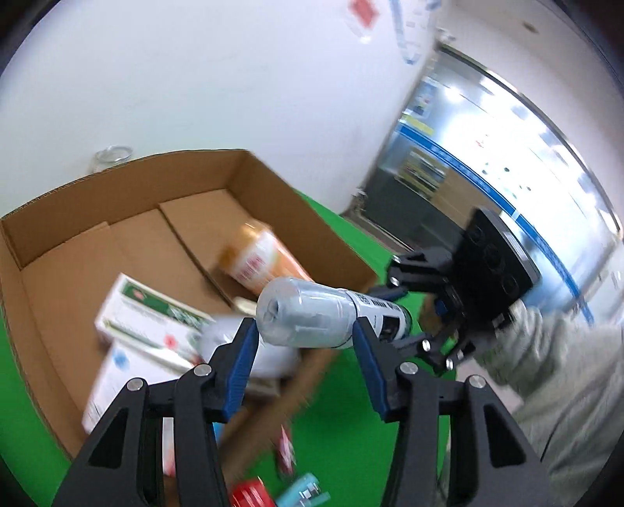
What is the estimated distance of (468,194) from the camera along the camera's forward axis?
207.5cm

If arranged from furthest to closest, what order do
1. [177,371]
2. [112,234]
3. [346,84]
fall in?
[346,84], [112,234], [177,371]

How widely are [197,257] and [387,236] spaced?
2560 millimetres

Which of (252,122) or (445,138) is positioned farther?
(445,138)

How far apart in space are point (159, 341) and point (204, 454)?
16.7 centimetres

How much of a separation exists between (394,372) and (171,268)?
0.313 metres

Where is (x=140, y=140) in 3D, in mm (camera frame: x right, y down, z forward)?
(-415, -297, 429)

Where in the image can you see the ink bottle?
[312,316]

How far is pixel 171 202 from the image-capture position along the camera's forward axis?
13.98 inches

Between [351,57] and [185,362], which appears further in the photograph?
[351,57]

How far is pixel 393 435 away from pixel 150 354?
0.327 m

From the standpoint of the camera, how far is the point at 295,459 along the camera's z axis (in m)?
0.203

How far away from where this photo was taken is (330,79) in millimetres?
905

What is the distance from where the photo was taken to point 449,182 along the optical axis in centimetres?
212.6

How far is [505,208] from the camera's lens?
75.55 inches

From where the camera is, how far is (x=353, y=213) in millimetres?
2675

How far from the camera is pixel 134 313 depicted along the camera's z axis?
17.3 centimetres

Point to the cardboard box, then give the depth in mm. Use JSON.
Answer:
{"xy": [116, 242], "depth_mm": 256}

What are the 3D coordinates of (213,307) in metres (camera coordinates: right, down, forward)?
(-0.124, 0.062, 0.296)
